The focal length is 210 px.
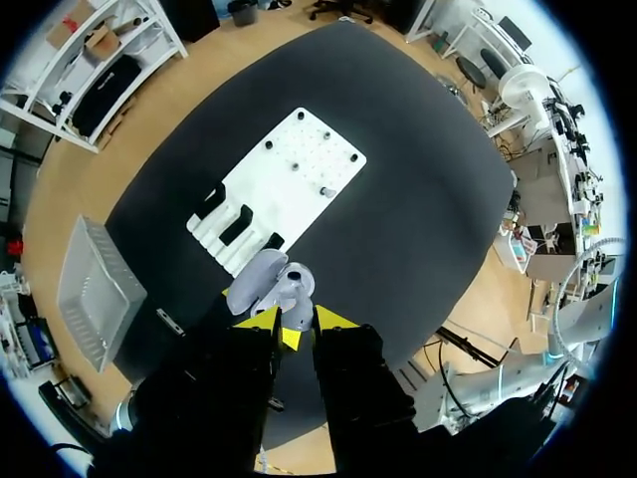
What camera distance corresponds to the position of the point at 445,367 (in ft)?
1.241

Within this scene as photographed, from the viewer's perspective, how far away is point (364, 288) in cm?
33.8

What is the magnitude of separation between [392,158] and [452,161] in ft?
0.517

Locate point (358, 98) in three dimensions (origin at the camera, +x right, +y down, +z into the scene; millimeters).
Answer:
(107, -269, 350)

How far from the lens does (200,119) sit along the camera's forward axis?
0.337m

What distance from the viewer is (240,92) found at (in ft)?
1.120

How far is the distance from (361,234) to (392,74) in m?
0.392

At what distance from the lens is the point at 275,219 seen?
0.330 meters

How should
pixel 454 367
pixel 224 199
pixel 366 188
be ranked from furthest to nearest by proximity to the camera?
pixel 454 367, pixel 366 188, pixel 224 199

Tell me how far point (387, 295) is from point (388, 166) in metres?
0.229

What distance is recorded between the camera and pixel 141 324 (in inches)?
12.50

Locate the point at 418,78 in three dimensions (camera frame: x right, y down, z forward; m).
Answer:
(0.282, -0.386, 0.363)

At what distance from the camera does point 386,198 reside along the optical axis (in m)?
0.345

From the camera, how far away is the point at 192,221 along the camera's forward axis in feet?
1.060

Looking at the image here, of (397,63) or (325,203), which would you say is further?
(397,63)

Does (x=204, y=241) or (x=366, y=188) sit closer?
(x=204, y=241)

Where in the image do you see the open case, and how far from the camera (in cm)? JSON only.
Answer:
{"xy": [281, 284], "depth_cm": 12.5}

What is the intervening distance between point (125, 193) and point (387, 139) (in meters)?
0.553
